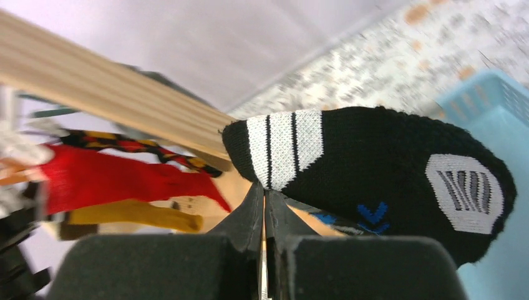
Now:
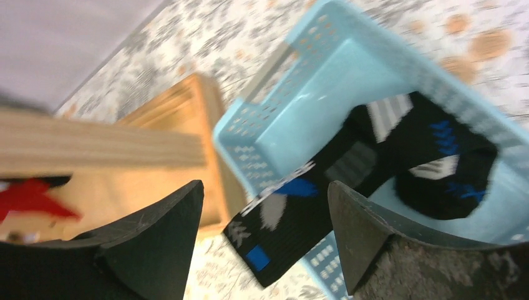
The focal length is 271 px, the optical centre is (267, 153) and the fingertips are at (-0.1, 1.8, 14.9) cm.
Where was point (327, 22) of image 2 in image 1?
[482, 91]
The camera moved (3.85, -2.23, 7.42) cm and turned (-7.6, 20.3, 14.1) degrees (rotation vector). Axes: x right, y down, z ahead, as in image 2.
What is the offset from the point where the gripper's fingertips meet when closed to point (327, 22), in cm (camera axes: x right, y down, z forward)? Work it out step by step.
In image 1: (482, 91)
Lens distortion: small, but the point shifts too little to triangulate reliably
Depth ≈ 29.0 cm
Right of the camera = (x - centre x) * depth / focal length = (327 - 267) * 29.0 / 271 = 6.4 cm
Down from the camera = (y - centre y) * depth / focal length = (22 - 153) * 29.0 / 271 = -14.0 cm
Offset = (right, down, depth) - fingertips = (6.4, -14.0, 29.0) - (-0.1, 1.8, 14.9) = (6.5, -15.8, 14.1) cm
Between the fingers? no
